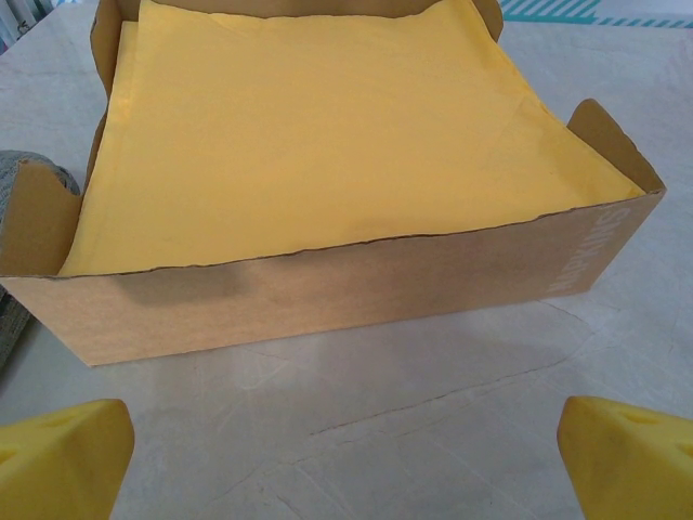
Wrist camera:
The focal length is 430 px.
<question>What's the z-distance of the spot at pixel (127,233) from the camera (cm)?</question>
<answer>Somewhere near 16.0 centimeters.</answer>
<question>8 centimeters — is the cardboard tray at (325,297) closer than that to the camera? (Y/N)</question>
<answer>N.</answer>
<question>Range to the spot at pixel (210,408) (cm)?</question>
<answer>Around 14.8 centimeters.</answer>
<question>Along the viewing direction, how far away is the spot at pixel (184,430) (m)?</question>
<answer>Its depth is about 0.143 meters.</answer>
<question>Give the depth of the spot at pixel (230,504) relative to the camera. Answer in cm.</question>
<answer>It's roughly 13.0 centimeters from the lens.</answer>
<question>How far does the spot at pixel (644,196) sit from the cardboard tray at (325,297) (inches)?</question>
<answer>~4.3 inches</answer>
